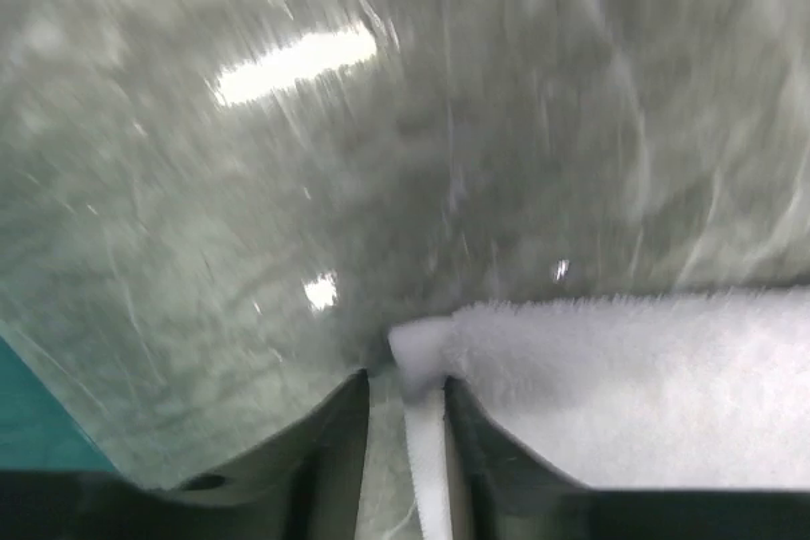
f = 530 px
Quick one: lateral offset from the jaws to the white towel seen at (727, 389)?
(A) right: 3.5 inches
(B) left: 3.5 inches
(A) right: 3.5 inches

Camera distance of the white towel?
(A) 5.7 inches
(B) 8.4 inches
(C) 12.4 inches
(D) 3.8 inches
(A) 5.7 inches

